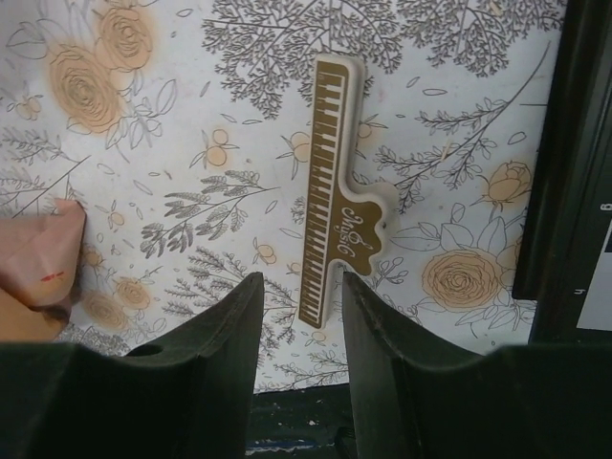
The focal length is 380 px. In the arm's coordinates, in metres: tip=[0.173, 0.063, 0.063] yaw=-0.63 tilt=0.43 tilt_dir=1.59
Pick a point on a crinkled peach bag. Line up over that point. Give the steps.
Crinkled peach bag: pixel (39, 246)
Where the gripper would land: (327, 228)
Error right in the image ≈ -0.177 m
Error up in the image ≈ -0.031 m
Image right, in the arm's axes = (cos(yaw), sin(yaw)) = (cos(-0.63), sin(-0.63)) = (0.808, -0.589)
Image up, in the arm's axes = (-sin(yaw), cos(yaw)) = (0.589, 0.808)
Move = error right * image right + error up * image up = -0.177 * (0.808, -0.589) + (-0.031) * (0.589, 0.808) = (-0.161, 0.079) m
New position = tip + move = (0.173, 0.063) + (-0.161, 0.079) = (0.012, 0.142) m
Length of the move = sqrt((-0.161)^2 + 0.079^2) = 0.179 m
Lined up before the move (within 0.02 m)? 0.179 >= 0.02, so no
